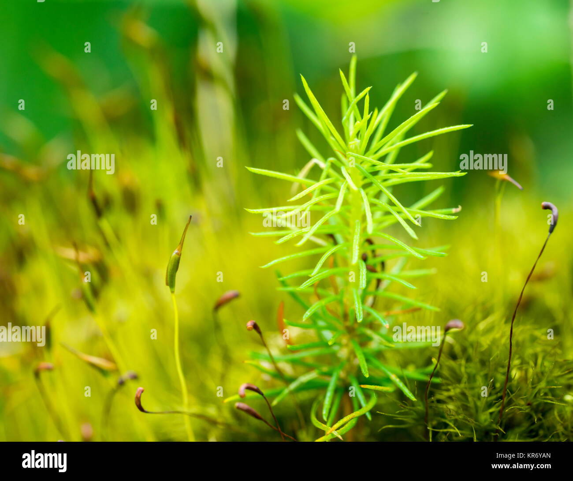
<question>Is the spot at pixel (539,301) further back in the scene than the slender moss stalk at (519,300)? (Y/N)</question>
<answer>Y</answer>
<question>How far apart, point to point, are the slender moss stalk at (519,300) and the moss stem at (180,370)? A rough figure will do. Say it as you would aloud.</question>
<answer>three centimetres</answer>
<question>Guess how far the moss stem at (180,370) is from the lens. A rough figure will do. Say it as you would aloud.</question>
<answer>five centimetres</answer>
<question>Work out how far the green spore capsule at (175,261) is from the camera's viewpoint. A rough figure will do. Say it as you would aloud.</question>
<answer>four centimetres</answer>
<question>What's the depth to the spot at pixel (206,399)? A rough figure will do. Say it as you would aloud.</question>
<answer>six centimetres</answer>
<question>please estimate depth for the spot at pixel (526,404)
A rough figure will do. Say it as you would aloud.</question>
<answer>four centimetres</answer>
<question>what depth is the spot at pixel (435,396) at
A rough figure will do. Say it as you would aloud.</question>
<answer>four centimetres</answer>
